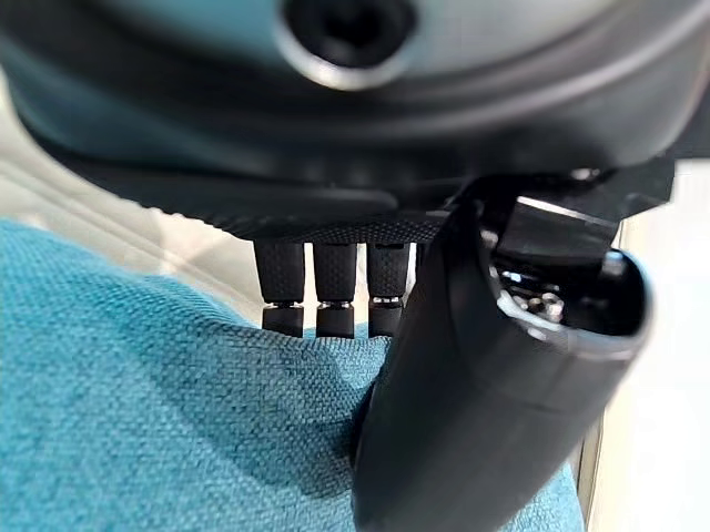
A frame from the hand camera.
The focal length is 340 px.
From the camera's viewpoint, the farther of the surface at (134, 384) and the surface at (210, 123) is the surface at (134, 384).
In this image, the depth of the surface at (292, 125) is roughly 2.4 in.
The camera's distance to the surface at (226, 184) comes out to 2.9 in.
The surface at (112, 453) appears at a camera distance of 3.4 in.
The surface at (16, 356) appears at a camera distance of 3.4 in.
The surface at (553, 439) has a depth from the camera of 2.7 in.
